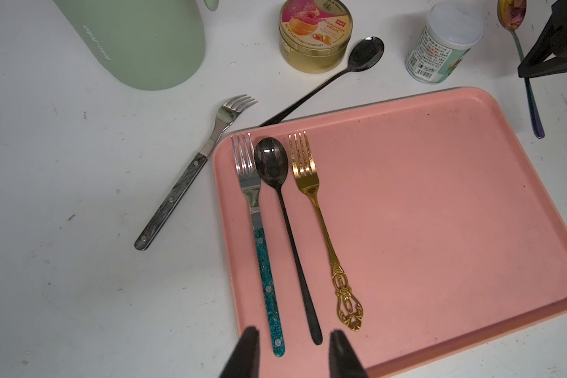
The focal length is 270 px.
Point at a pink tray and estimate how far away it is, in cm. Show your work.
Pixel: (461, 258)
Opposite edges: (231, 283), (537, 177)
Span in the image = sqrt((537 - 231)^2 + (283 - 177)^2) = 324 px
Actual span: about 38.2 cm
Distance = focal length * actual span / span in the image = 270 * 38.2 / 324 = 31.8 cm
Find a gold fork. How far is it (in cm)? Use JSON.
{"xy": [305, 174], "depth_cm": 31.5}
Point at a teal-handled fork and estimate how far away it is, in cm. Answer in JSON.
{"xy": [250, 180], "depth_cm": 30.2}
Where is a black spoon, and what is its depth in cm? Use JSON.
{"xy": [271, 157], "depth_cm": 30.3}
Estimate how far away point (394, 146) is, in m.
0.339
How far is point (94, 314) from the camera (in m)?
0.260
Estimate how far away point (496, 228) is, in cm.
31.2
